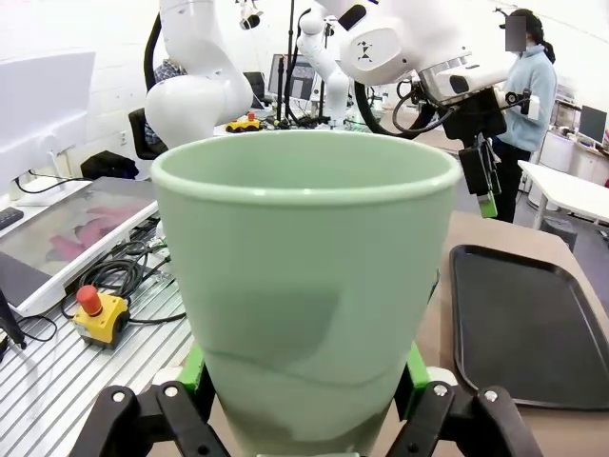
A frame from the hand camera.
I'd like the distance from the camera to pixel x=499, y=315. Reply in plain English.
Along the camera's viewing axis, pixel x=499, y=315 is 0.421 meters out.
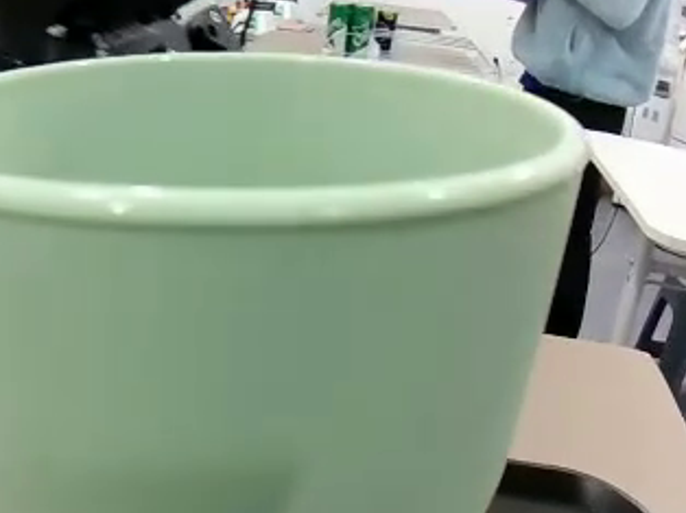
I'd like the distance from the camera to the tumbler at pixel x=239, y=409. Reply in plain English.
Along the camera's viewing axis, the tumbler at pixel x=239, y=409 is 0.061 meters out.
